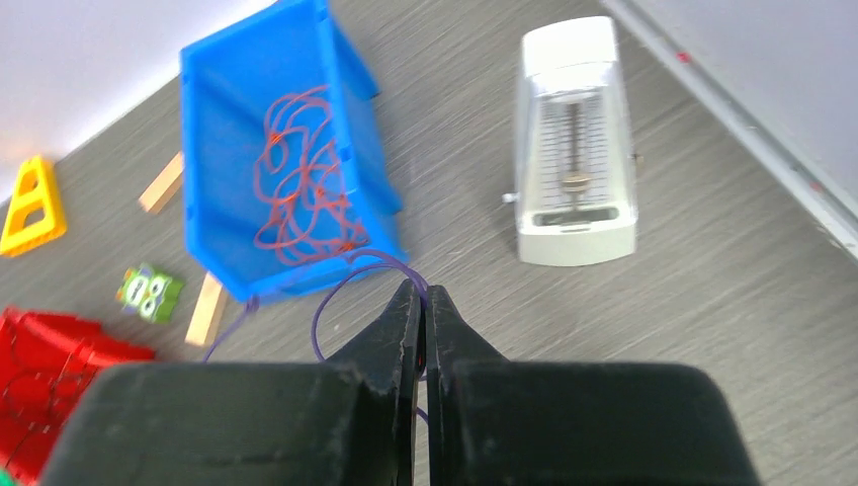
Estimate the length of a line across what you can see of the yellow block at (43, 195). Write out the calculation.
Actual span ≈ 11.9 cm
Edge pixels: (28, 251), (52, 166)
Span in pixels = √((52 − 28)² + (251 − 166)²) = 88 px
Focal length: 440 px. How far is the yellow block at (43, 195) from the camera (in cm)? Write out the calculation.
Distance from the camera = focal length × actual span / span in pixels = 440 × 11.9 / 88 = 59.5 cm
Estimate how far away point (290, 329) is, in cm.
42.4
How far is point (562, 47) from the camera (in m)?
0.19
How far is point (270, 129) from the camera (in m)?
0.48
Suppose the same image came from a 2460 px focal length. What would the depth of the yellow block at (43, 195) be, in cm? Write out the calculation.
Distance from the camera = focal length × actual span / span in pixels = 2460 × 11.9 / 88 = 332.7 cm
